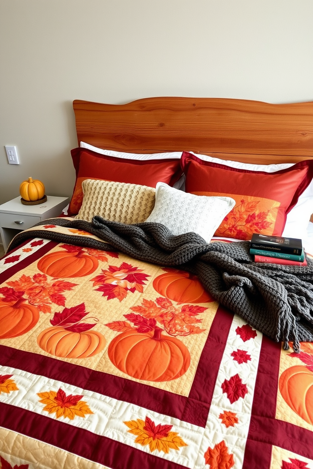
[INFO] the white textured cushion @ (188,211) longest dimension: 0.4 metres
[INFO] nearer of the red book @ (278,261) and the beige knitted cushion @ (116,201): the red book
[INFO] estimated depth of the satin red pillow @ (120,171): 2.9 metres
